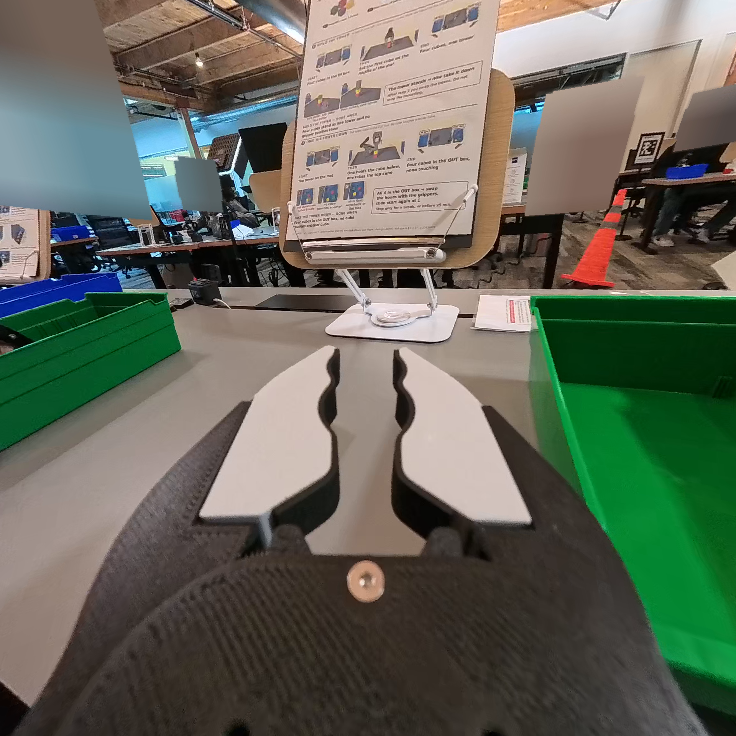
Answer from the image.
- Nearer to camera: the table at column 79, row 498, or the spot at pixel column 735, row 166?
- the table at column 79, row 498
- How far off is the spot at pixel column 263, row 476 from whoever took this picture? Measure in metres.
- ~0.07 m
- whether the spot at pixel column 636, row 219 is farther from the viewer than the spot at pixel column 290, row 29
(Y/N)
- Y
- Is the camera closer to the spot at pixel column 239, row 281 than to the spot at pixel column 241, row 165? (Y/N)
- N
- depth of the spot at pixel column 153, row 30
Measure in metres.
- ~4.81 m
